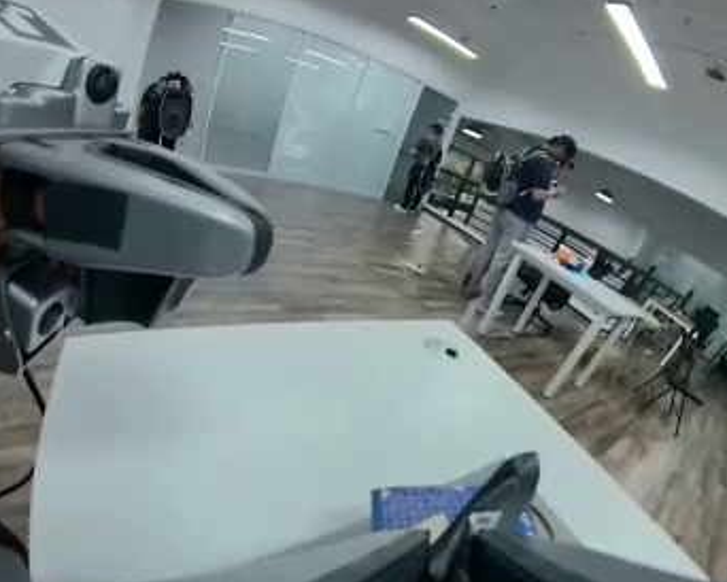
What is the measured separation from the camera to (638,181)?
399.6 cm

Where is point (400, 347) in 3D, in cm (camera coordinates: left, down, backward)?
(-5.3, 8.2, -47.2)

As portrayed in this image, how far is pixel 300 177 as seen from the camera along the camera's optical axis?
17.349 ft

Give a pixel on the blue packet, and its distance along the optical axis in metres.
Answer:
(424, 508), 0.167 metres

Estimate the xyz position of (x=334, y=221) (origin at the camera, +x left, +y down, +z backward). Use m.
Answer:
(0.343, -0.805, -3.940)

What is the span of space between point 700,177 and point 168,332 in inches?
186.10

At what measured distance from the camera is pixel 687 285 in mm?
3694

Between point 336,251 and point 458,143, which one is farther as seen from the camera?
point 458,143

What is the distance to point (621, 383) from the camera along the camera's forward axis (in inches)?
87.34

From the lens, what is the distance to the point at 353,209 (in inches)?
187.29

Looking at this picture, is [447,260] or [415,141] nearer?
[447,260]

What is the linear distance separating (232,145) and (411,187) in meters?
2.87

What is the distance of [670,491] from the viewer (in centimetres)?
111.3

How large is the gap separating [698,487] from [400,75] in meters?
6.57

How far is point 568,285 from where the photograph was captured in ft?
5.50

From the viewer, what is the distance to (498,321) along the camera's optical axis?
2.58 metres

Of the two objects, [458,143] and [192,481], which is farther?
[458,143]

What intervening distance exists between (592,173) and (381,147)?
11.842 feet
